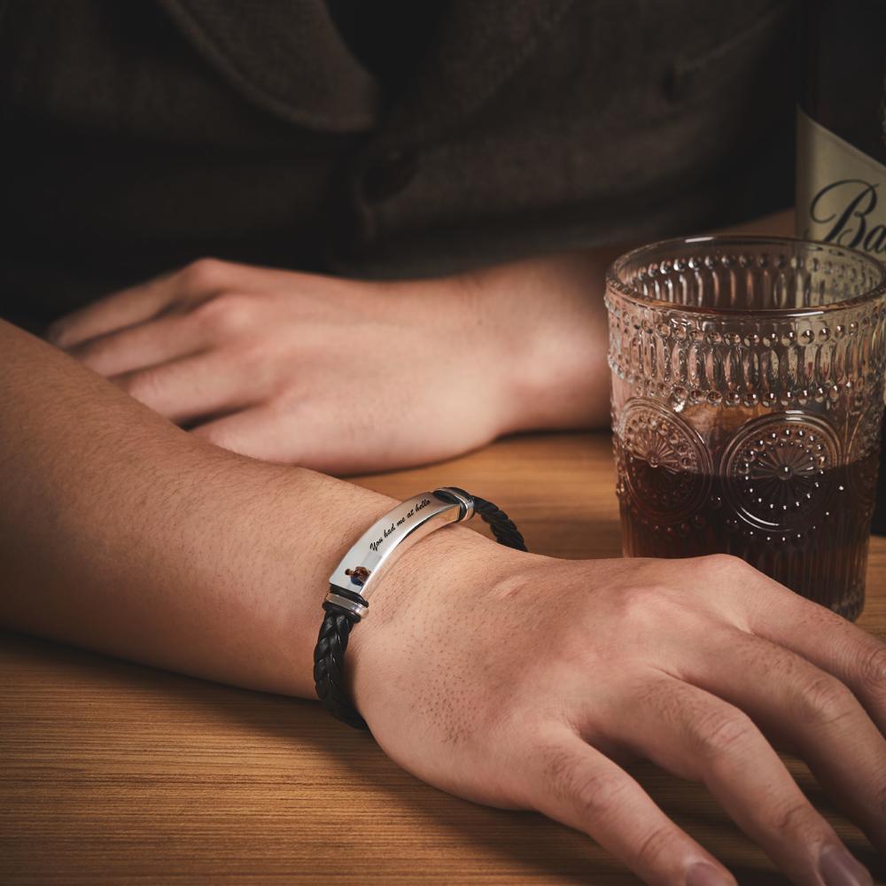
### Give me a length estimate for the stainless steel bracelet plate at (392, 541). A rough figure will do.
Around 42mm, longest side.

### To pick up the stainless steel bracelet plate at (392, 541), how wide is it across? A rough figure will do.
roughly 10mm

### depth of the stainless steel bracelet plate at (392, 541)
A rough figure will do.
I'd say 418mm.

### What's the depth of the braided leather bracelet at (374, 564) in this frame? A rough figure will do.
Roughly 413mm from the viewpoint.

